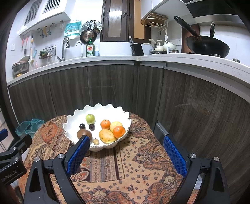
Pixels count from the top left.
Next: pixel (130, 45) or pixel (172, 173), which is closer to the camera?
pixel (172, 173)

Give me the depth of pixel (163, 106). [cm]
50.5

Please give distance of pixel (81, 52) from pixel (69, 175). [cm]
135.6

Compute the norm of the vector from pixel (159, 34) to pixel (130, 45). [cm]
47.8

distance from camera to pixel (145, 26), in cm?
112.0

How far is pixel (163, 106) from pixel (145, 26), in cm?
142.6

